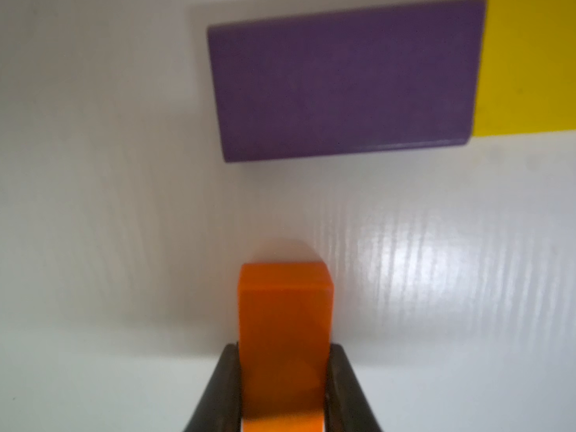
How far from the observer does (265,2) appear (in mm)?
66

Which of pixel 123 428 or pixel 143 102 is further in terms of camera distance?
pixel 123 428

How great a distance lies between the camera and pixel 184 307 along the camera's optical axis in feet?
0.32

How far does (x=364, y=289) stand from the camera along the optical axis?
0.09 meters

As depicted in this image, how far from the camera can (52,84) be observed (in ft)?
0.24

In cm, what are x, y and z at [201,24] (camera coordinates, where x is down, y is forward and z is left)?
(-4.7, 6.8, 2.3)

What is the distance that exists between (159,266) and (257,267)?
1.42 inches

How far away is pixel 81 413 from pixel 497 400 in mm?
173

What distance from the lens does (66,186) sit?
0.273 feet

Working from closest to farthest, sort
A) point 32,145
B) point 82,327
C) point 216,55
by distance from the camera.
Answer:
point 216,55, point 32,145, point 82,327

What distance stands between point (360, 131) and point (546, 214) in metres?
0.06

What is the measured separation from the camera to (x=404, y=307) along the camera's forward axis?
0.303ft

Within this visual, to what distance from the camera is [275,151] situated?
6.5 centimetres

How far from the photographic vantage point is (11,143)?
0.08 metres

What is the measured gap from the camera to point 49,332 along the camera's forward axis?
0.10 meters

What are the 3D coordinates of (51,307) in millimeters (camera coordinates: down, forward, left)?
(32, 99, 90)

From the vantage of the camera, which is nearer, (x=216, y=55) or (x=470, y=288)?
(x=216, y=55)

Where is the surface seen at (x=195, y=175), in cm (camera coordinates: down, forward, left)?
(-1.2, 8.1, 2.9)

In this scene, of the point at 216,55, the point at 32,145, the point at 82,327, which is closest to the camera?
the point at 216,55

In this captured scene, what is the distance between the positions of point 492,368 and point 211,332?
0.10 meters

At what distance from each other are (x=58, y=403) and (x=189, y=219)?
0.350ft

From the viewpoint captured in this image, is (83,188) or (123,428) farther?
(123,428)

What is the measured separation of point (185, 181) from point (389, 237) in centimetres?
6.7
